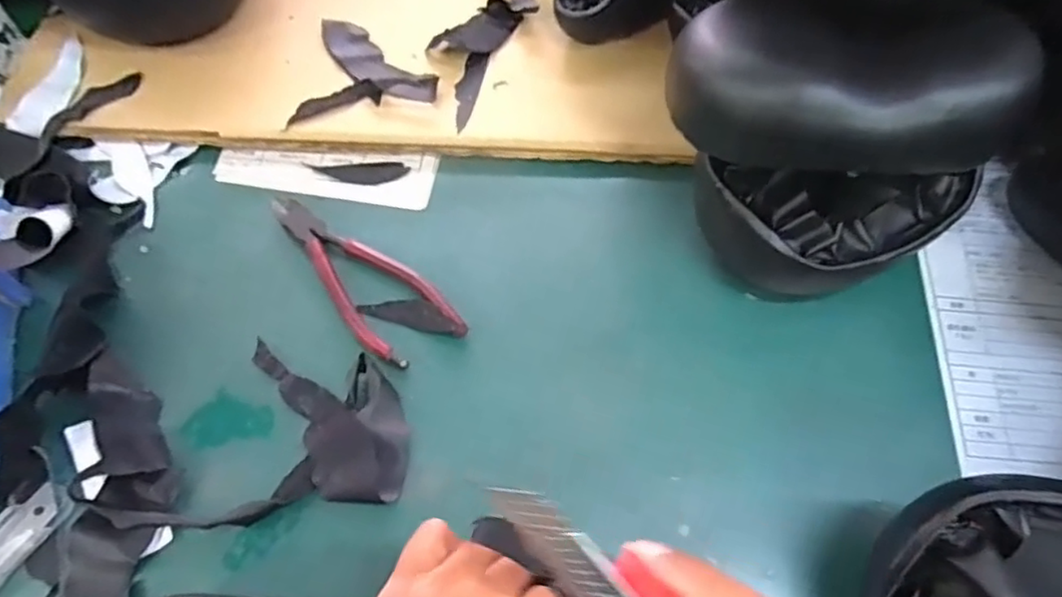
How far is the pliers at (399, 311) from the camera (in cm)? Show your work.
Opposite edges: (275, 199), (466, 333)
Real size across the line of sight ≈ 14.9 cm
Size in the image = √((466 - 275)² + (333 - 199)²) = 233 px
Focal length ≈ 630 px
Depth = focal length · real size / size in the image = 630 · 14.9 / 233 = 40.3 cm
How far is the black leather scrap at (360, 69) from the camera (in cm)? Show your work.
Opposite edges: (287, 121), (437, 95)
Real size across the line of sight ≈ 11.2 cm
Size in the image = √((437 - 287)² + (121 - 95)²) = 152 px
Depth = focal length · real size / size in the image = 630 · 11.2 / 152 = 46.4 cm
